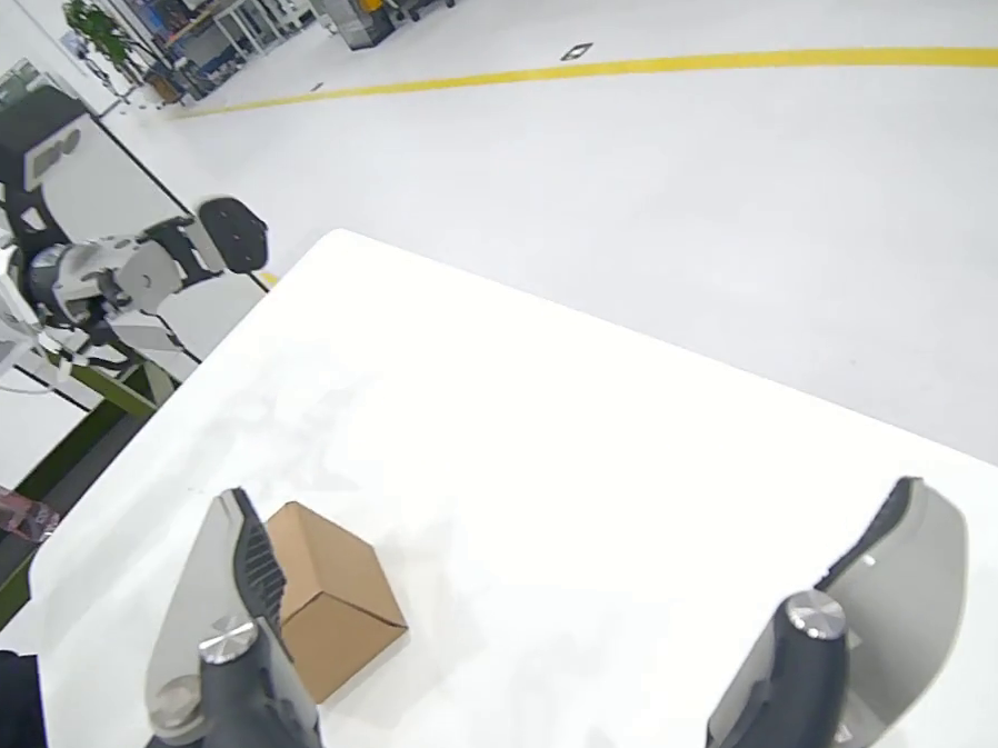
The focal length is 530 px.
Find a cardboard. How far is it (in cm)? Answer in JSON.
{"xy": [341, 614], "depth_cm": 30.9}
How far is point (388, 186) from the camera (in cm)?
221.9
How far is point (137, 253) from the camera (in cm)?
35.2
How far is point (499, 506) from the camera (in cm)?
37.0
